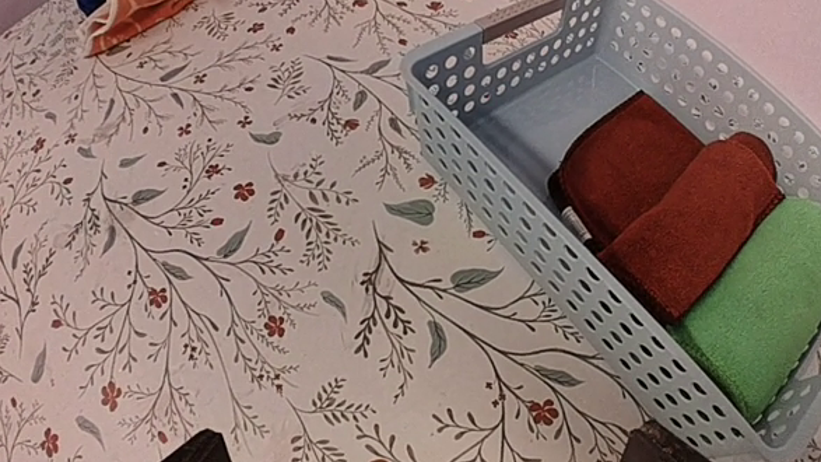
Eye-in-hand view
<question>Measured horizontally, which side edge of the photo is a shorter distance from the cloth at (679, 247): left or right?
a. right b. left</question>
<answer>a.</answer>
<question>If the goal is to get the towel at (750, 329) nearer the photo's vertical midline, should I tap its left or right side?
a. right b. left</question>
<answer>a.</answer>
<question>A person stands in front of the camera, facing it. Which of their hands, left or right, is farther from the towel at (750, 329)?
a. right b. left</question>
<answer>a.</answer>
